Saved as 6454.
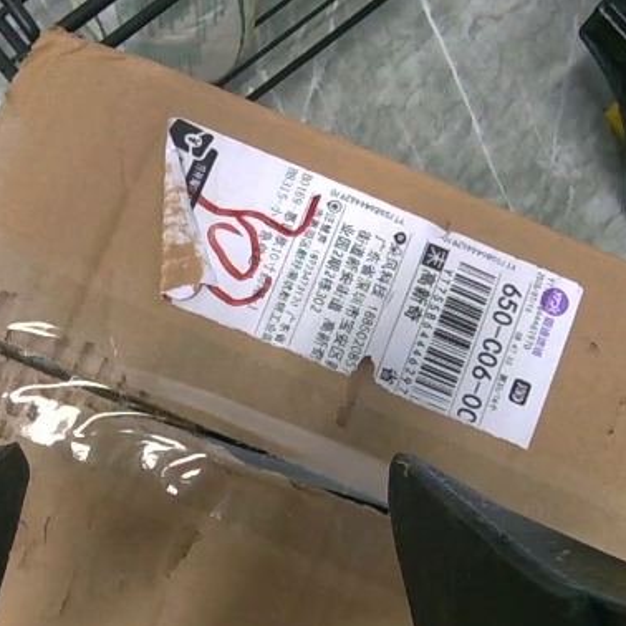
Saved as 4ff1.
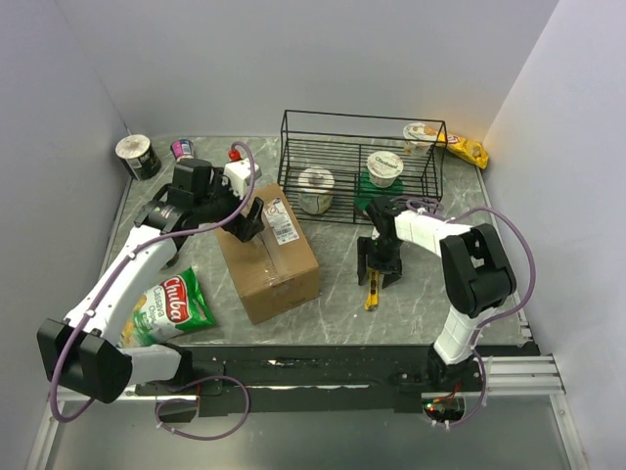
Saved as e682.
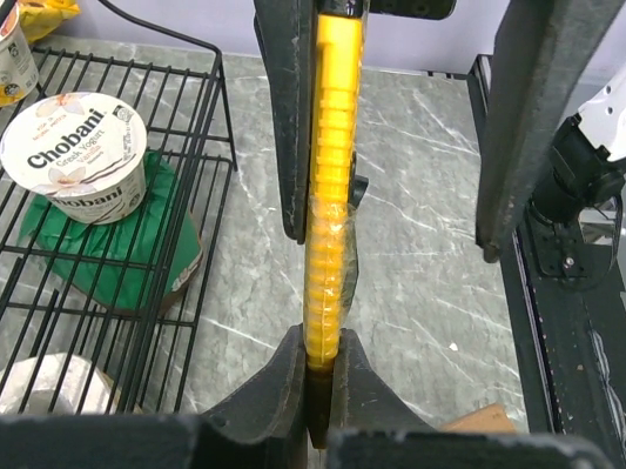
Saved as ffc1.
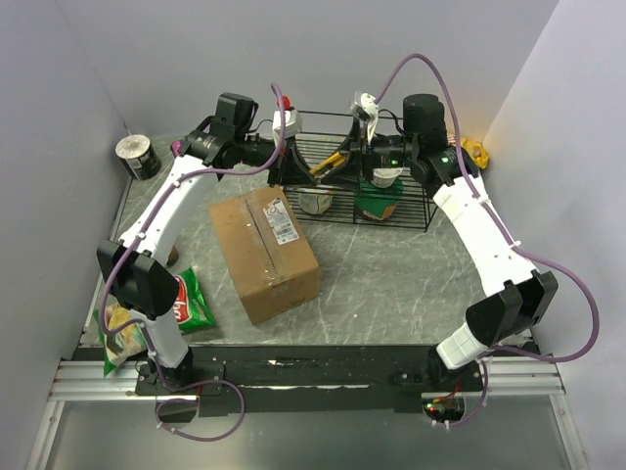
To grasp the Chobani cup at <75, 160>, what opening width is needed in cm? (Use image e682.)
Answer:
approximately 9.0 cm
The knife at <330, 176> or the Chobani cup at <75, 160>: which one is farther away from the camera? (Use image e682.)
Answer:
the Chobani cup
